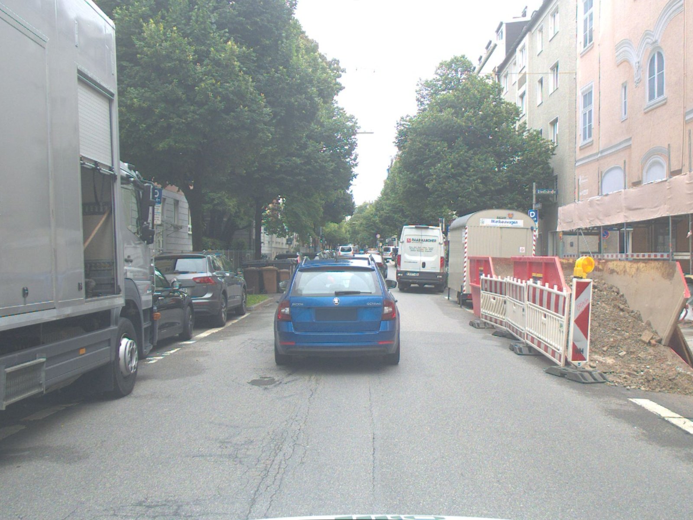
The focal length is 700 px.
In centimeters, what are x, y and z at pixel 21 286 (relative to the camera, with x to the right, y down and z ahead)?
(-229, 17, 495)

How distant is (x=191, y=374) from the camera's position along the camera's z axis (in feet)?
29.9

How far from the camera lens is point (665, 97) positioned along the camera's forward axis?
1984 centimetres

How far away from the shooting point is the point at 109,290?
7.37 meters

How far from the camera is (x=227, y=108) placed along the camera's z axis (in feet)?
61.7

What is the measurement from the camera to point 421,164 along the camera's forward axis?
37474mm

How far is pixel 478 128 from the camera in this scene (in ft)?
112

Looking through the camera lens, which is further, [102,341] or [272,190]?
[272,190]

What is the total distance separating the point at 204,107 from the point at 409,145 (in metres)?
18.5

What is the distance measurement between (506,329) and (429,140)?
21.7m

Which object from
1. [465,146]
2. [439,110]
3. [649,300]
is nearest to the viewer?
[649,300]

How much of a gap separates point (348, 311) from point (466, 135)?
26.6m

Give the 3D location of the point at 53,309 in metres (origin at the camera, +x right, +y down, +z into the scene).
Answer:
(-2.32, 0.37, 5.56)

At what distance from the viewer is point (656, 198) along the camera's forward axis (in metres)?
18.7

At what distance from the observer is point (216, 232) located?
2032 inches

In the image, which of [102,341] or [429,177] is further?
[429,177]

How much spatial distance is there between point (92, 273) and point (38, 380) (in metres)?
1.84

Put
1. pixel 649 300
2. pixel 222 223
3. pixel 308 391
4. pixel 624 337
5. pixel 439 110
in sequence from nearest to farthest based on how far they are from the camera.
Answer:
pixel 308 391 → pixel 624 337 → pixel 649 300 → pixel 439 110 → pixel 222 223

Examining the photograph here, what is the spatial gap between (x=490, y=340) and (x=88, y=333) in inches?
313

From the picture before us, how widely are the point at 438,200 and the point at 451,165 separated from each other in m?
1.75

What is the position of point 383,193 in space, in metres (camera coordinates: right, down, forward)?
(3.97, -6.73, 73.88)

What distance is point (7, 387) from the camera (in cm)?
488

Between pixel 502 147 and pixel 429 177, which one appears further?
pixel 502 147
